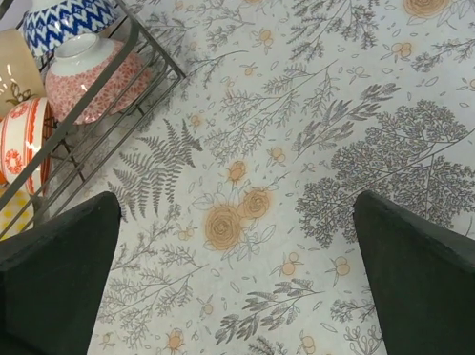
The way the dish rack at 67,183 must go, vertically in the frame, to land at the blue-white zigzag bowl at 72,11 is up.
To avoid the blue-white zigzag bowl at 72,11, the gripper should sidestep right.
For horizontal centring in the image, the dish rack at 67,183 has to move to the right.
